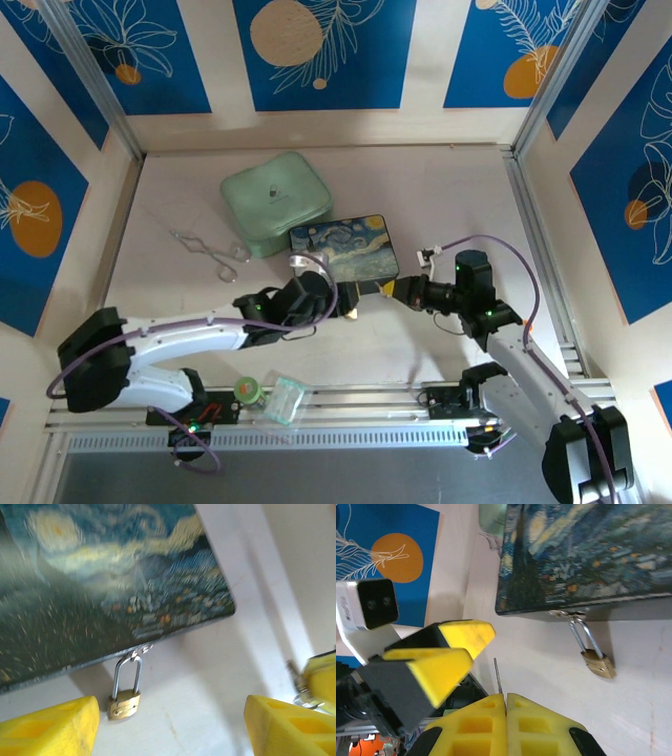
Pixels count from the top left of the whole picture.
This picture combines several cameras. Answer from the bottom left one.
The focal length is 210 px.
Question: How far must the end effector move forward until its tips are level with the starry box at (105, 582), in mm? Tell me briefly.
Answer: About 76 mm along the axis.

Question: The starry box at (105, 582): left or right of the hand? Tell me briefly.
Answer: Easy: left.

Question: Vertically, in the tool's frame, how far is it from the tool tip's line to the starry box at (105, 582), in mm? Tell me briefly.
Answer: Should be 37 mm up.

